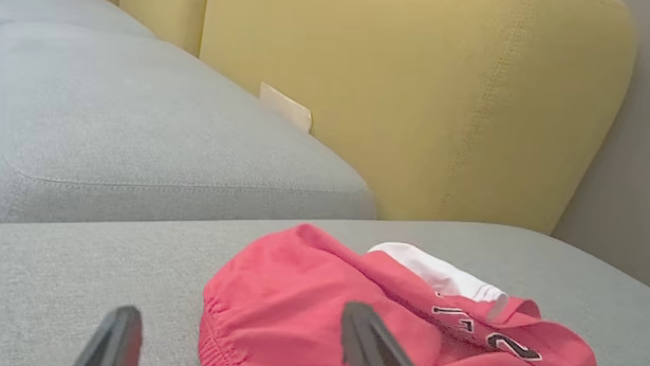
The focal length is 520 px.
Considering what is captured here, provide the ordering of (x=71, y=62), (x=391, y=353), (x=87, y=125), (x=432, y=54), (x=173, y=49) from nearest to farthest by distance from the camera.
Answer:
(x=391, y=353), (x=87, y=125), (x=432, y=54), (x=71, y=62), (x=173, y=49)

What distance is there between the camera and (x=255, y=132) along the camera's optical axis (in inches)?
32.56

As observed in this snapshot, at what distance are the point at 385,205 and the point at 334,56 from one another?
0.324 metres

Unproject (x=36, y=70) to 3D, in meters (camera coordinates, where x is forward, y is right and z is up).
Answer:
(0.886, -0.507, 0.204)

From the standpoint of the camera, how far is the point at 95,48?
113.3 centimetres

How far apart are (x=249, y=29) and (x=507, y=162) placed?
79.0 centimetres

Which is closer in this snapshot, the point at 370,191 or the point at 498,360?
the point at 498,360

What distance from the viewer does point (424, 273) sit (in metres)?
0.356

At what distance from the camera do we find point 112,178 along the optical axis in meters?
0.593

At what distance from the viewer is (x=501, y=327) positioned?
0.318 m

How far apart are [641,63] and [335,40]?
49.1 centimetres

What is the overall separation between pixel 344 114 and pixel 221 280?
725 mm

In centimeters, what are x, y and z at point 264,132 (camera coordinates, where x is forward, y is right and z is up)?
(84.8, -9.7, 7.9)

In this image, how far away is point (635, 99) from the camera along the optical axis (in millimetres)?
906

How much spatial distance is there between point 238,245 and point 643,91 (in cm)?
75.5

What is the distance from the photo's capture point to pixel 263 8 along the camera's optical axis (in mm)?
1305

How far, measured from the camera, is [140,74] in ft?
3.247

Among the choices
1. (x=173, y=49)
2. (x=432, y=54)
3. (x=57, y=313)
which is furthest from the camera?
(x=173, y=49)

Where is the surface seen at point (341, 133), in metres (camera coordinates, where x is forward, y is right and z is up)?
(0.989, 0.028, 0.086)

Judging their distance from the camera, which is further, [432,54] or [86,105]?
[432,54]

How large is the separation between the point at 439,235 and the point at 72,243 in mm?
383

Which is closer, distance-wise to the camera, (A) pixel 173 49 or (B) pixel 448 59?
(B) pixel 448 59

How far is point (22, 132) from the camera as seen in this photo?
0.629 metres
